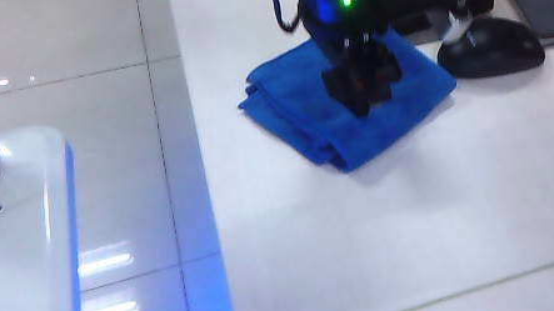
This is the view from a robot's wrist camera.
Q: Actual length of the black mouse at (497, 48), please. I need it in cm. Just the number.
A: 10.5
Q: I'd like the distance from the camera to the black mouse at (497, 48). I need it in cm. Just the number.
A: 57.1
